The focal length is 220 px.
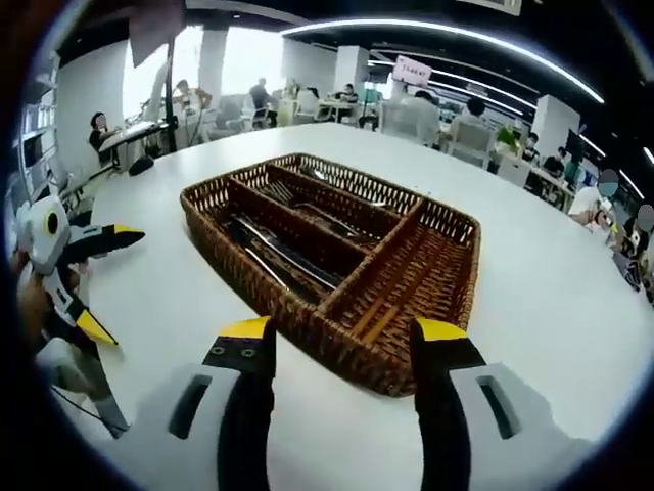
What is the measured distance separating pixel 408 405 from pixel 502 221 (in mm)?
462

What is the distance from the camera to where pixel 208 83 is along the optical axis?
8.849 feet

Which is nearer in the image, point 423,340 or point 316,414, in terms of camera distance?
point 423,340

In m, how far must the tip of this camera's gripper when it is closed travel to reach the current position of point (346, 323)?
0.052

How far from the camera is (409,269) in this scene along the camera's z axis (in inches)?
9.43

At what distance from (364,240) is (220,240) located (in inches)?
6.52

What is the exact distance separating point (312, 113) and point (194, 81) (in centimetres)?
226.6

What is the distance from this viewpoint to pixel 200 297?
17.7 cm

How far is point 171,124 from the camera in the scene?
0.600 m

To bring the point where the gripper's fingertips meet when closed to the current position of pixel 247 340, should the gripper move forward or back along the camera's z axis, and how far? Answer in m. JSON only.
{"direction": "back", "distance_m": 0.043}

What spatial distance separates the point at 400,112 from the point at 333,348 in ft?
6.803

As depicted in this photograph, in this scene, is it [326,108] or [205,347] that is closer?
[205,347]

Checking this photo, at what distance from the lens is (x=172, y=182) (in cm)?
36.9

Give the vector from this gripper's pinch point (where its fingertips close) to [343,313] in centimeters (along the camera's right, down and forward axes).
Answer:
(-0.6, 1.9, 5.2)

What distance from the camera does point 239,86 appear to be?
3.196 meters

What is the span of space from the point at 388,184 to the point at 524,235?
14.36 inches

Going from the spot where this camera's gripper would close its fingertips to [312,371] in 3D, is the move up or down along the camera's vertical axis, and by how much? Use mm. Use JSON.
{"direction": "down", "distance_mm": 56}

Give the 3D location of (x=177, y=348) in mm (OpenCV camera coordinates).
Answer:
(-139, 103, 127)

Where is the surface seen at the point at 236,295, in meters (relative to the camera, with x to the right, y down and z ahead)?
(-0.100, 0.065, 0.189)

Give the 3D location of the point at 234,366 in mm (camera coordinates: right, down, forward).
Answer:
(-41, 54, 65)

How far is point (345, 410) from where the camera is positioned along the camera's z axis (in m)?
0.116

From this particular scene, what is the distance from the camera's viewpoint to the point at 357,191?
0.368 meters

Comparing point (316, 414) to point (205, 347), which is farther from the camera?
point (205, 347)

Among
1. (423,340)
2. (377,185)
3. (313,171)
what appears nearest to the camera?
(423,340)

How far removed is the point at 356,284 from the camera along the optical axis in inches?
6.90

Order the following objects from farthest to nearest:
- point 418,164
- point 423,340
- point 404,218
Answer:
1. point 418,164
2. point 404,218
3. point 423,340

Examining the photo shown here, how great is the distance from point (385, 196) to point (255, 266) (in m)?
0.244
